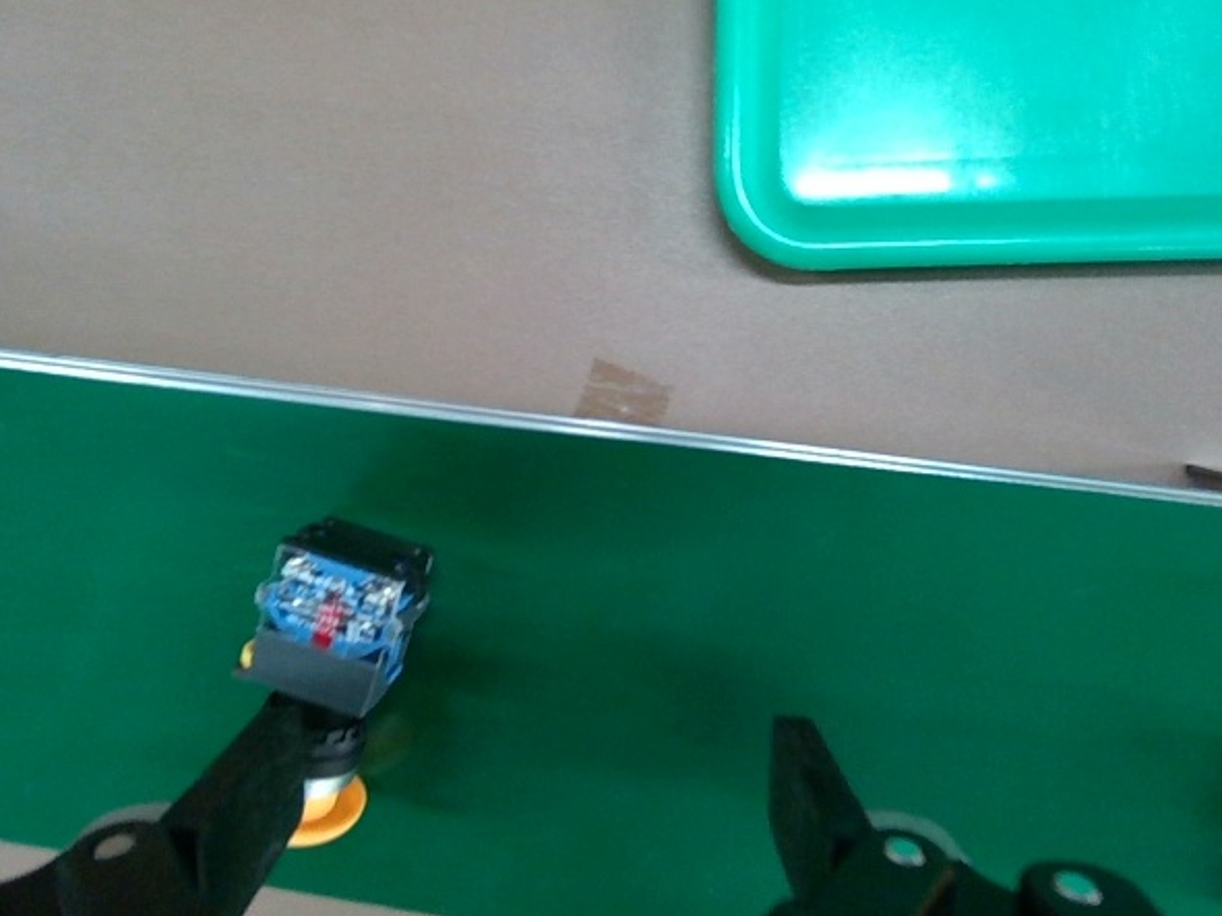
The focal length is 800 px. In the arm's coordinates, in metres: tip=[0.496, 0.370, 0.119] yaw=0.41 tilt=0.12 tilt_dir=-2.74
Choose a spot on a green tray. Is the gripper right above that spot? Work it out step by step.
Green tray: at (943, 104)
Spot straight below the gripper: (578, 640)
Offset right in the picture ≈ 0.110 m
Offset up in the picture ≈ 0.156 m
Picture right, in the arm's axes = (cos(yaw), sin(yaw)) = (cos(0.41), sin(0.41)) = (0.917, 0.399)
Picture up, in the arm's axes = (-sin(yaw), cos(yaw)) = (-0.399, 0.917)
Move = offset right × picture right + offset up × picture up = 0.110 × (0.917, 0.399) + 0.156 × (-0.399, 0.917) = (0.039, 0.187) m
Target = tip + move = (0.496, 0.370) + (0.039, 0.187) = (0.535, 0.557) m
Length of the move = √(0.039² + 0.187²) = 0.191 m
Lined up (within 0.02 m)? 0.191 ≥ 0.02, so no
